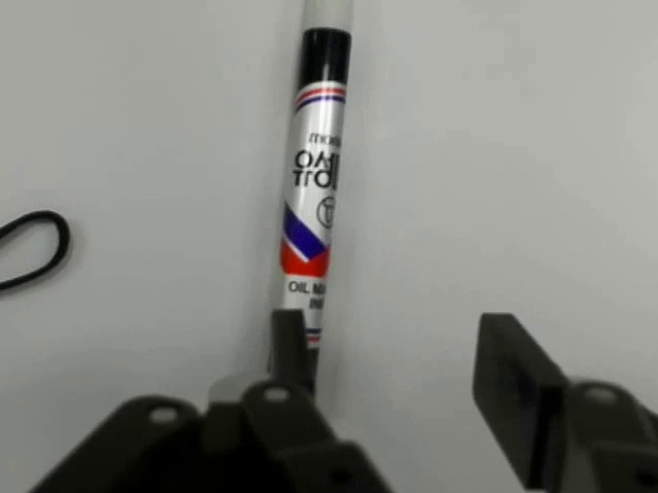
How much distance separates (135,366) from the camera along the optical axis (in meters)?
0.235

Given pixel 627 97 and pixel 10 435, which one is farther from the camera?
pixel 627 97

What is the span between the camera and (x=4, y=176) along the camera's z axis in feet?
0.754

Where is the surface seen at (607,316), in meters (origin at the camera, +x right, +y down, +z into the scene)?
(0.090, 0.023, 0.255)

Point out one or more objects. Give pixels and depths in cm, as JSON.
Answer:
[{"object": "marker", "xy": [314, 167], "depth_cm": 22.5}]

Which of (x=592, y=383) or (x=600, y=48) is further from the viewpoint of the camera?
(x=600, y=48)

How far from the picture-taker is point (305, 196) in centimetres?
22.4

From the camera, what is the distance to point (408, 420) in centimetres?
24.6

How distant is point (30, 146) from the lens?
0.757 feet

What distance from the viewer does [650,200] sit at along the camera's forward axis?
25.6cm

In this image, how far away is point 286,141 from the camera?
0.791 ft

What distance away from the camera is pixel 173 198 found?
0.776 feet

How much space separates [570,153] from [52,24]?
6.68 inches

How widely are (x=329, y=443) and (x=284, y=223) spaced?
0.124m

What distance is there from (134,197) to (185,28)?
5.5 centimetres

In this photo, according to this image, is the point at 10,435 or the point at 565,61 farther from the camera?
the point at 565,61

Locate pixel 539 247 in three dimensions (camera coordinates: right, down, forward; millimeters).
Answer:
(67, 1, 252)

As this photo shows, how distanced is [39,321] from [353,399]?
10.3 cm
